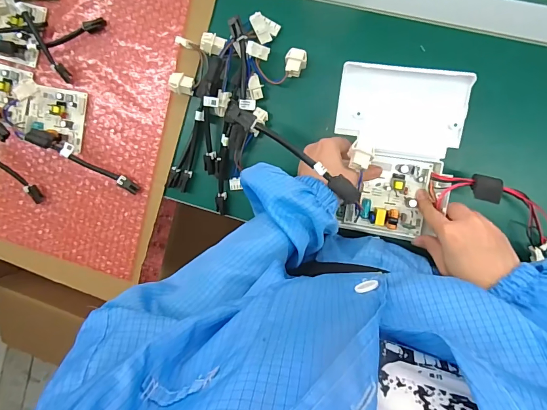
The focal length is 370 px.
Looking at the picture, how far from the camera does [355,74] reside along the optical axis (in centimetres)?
38.0

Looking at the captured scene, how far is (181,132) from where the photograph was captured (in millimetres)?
496

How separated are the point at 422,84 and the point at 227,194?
26.9 cm

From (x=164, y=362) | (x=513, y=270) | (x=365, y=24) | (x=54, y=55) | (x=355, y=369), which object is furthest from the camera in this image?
(x=54, y=55)

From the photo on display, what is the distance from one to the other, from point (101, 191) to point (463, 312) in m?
0.465

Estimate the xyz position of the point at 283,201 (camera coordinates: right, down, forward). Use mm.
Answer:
(10, -4, 340)

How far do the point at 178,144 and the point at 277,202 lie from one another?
0.218 meters

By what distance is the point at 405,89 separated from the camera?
14.89 inches

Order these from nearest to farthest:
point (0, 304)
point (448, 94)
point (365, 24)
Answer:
1. point (448, 94)
2. point (365, 24)
3. point (0, 304)

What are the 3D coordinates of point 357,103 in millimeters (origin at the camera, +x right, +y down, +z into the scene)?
(92, -111, 390)

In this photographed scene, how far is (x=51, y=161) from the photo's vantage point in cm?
52.7

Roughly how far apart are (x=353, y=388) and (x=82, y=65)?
20.71 inches

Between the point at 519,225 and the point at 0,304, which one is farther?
the point at 0,304

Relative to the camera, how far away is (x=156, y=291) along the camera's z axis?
35.5 centimetres

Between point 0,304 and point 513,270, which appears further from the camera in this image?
point 0,304

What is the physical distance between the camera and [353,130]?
0.401m

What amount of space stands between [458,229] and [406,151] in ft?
0.323

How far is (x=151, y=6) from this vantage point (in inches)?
18.78

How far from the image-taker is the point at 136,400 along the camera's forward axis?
0.216m

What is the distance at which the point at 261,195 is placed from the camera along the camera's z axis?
0.353m

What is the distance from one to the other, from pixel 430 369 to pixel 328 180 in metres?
0.189

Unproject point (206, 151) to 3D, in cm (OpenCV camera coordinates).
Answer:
(-8.7, -7.2, 47.9)

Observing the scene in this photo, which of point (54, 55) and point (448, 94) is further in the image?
point (54, 55)
